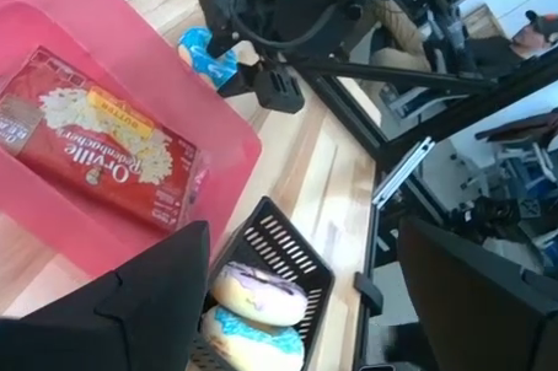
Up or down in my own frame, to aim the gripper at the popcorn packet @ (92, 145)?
In the tool frame, the vertical direction toward the popcorn packet @ (92, 145) is down.
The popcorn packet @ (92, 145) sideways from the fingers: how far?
Taken left-right from the claw, the popcorn packet @ (92, 145) is located 15.3 cm left.
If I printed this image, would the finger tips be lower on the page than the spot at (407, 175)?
Yes.
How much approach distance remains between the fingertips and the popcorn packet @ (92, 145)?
To be level with the popcorn packet @ (92, 145), the gripper must still advance 20.4 cm.
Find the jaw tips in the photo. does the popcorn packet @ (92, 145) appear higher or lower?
In the photo, the popcorn packet @ (92, 145) appears higher than the jaw tips.
